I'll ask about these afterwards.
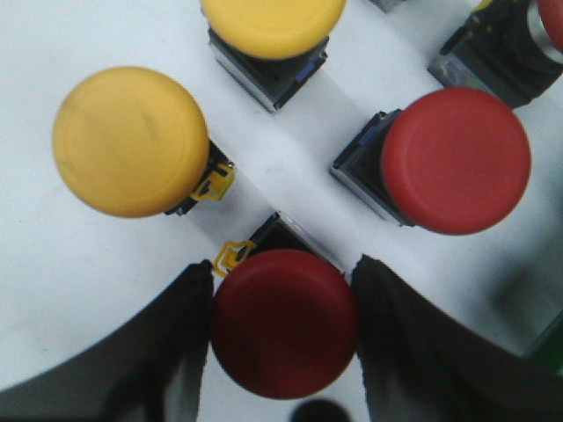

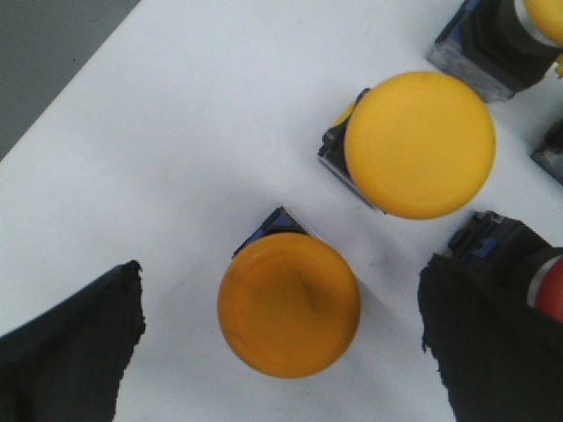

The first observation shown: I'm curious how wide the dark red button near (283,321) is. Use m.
0.038 metres
